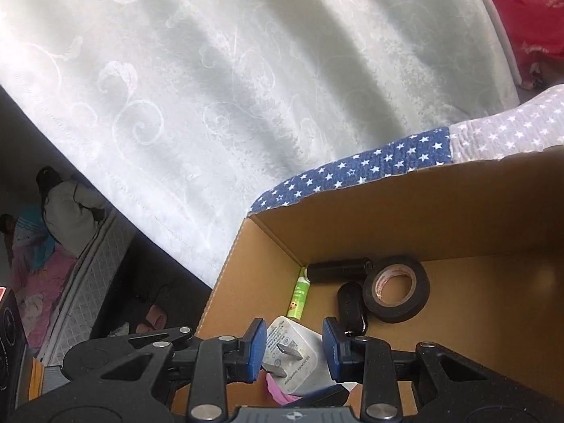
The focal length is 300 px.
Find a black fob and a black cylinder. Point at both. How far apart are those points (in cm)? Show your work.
Black fob: at (351, 304), depth: about 28.8 cm
Black cylinder: at (337, 271), depth: about 31.7 cm
Gap in the image plane: about 3.3 cm
Depth gap = 31.7 - 28.8 = 2.9 cm
Distance = sqrt(gap in the image plane^2 + depth gap^2) = sqrt(3.3^2 + 2.9^2) = 4.4 cm
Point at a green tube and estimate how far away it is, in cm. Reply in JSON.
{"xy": [298, 297], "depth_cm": 33.4}
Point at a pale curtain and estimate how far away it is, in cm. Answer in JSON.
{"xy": [216, 100], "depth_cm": 45.2}
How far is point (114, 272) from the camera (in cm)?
162.8
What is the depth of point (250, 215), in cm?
30.6
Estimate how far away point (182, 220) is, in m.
0.425
